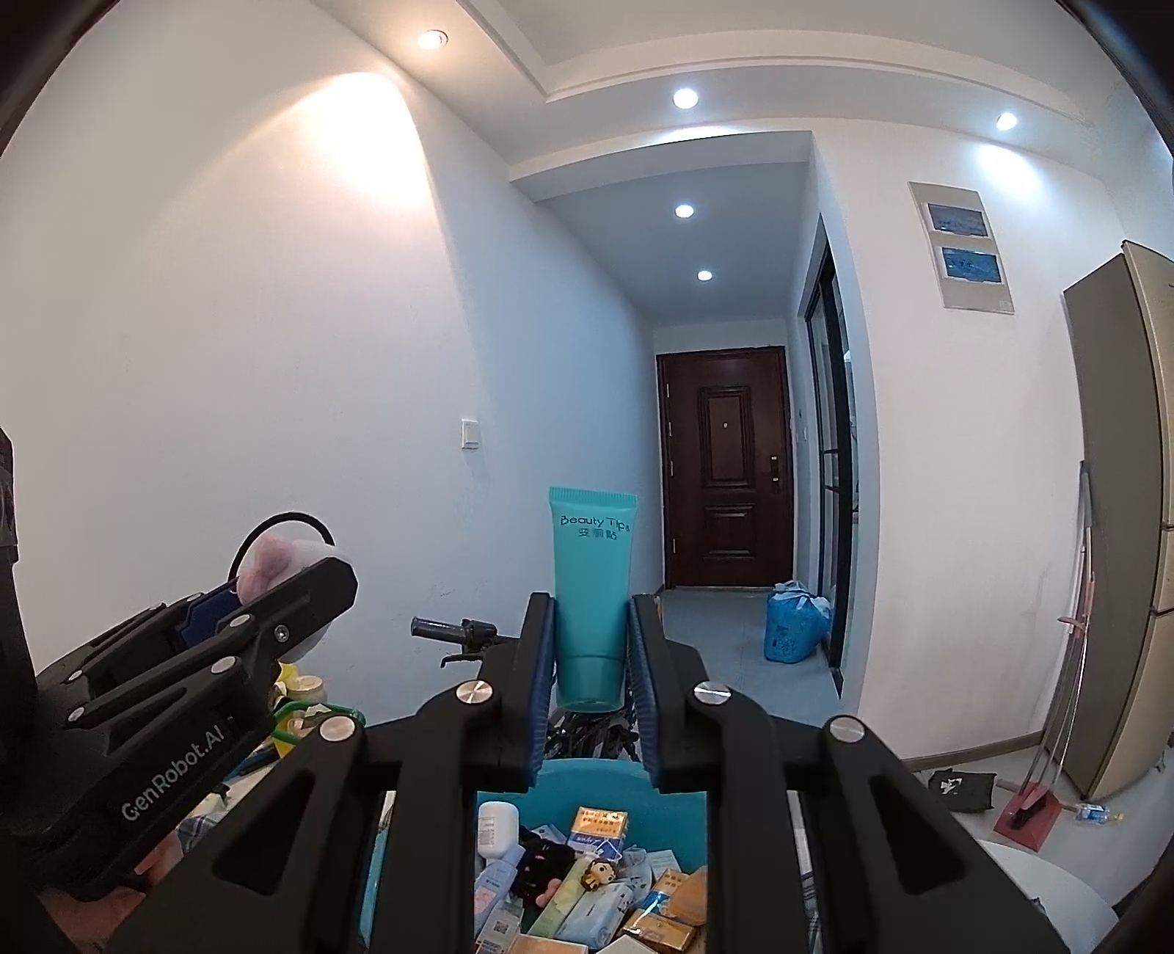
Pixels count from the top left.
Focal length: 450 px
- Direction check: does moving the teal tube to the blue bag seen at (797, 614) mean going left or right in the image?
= right
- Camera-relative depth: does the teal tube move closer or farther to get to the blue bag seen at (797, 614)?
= farther
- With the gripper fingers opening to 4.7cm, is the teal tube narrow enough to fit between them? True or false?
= true
